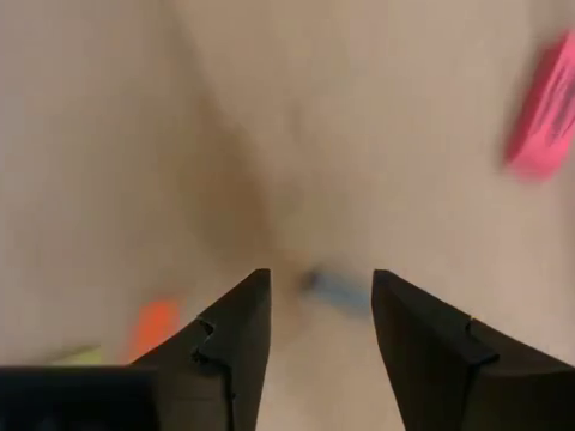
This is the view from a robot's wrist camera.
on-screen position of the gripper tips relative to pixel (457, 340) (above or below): above
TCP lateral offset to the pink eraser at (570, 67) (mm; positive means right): 86
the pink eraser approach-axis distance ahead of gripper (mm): 46
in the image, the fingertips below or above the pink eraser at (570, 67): below
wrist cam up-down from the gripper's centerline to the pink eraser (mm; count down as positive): -58
